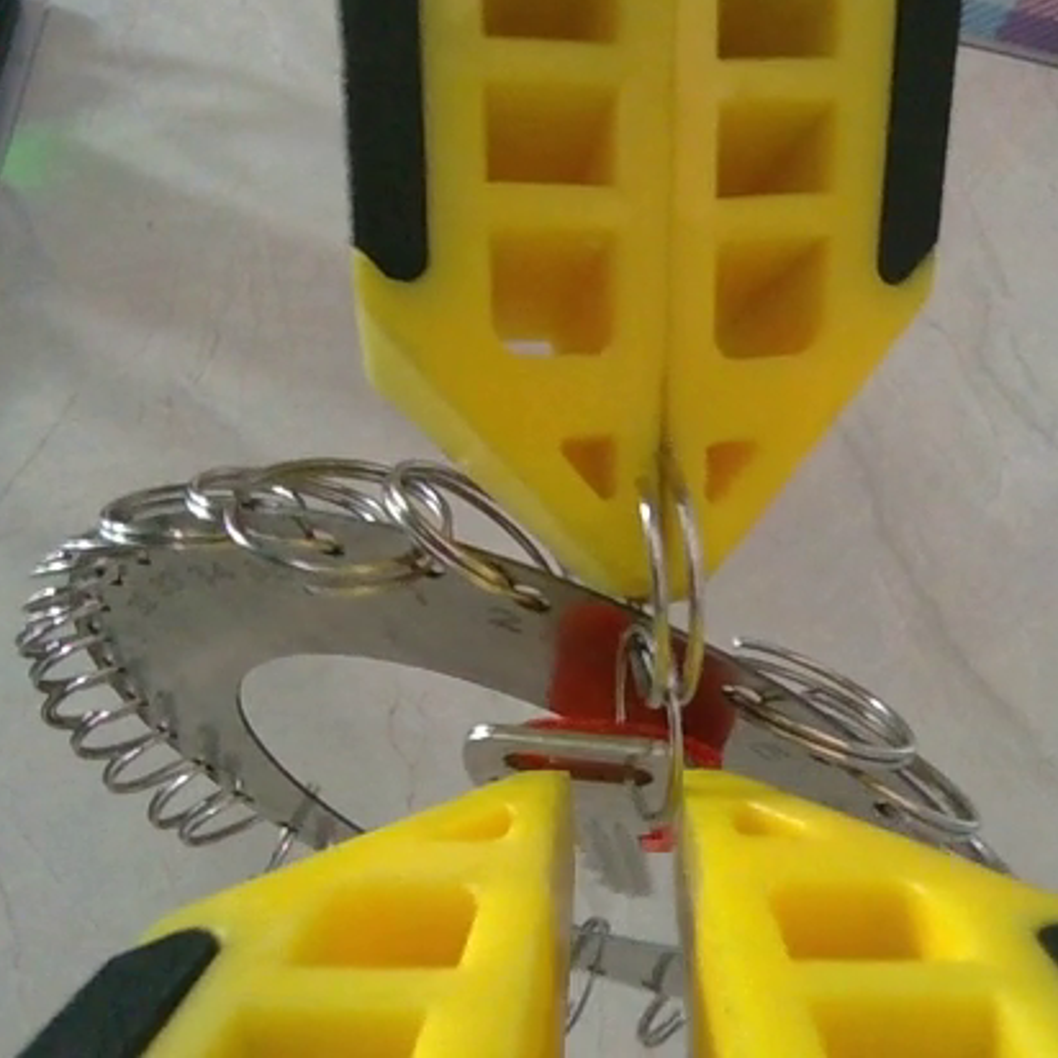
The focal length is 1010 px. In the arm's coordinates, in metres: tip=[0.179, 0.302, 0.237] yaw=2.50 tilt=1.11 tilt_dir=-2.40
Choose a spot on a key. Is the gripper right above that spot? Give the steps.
Key: at (532, 748)
Going straight down, the gripper lands at: (334, 1041)
Error right in the image ≈ -0.007 m, after correcting for the viewing angle (in raw pixels, the point is right of the landing spot)
Error up in the image ≈ 0.008 m
Image right, in the arm's axes = (cos(yaw), sin(yaw)) = (cos(2.50), sin(2.50)) = (-0.801, 0.598)
Image up, in the arm's axes = (-sin(yaw), cos(yaw)) = (-0.598, -0.801)
Move = error right × image right + error up × image up = -0.007 × (-0.801, 0.598) + 0.008 × (-0.598, -0.801) = (0.001, -0.011) m
Goal = tip + move = (0.179, 0.302) + (0.001, -0.011) = (0.180, 0.291) m
Distance to move = √(0.001² + (-0.011)²) = 0.011 m
Lined up (within 0.02 m)? 0.011 < 0.02, so yes
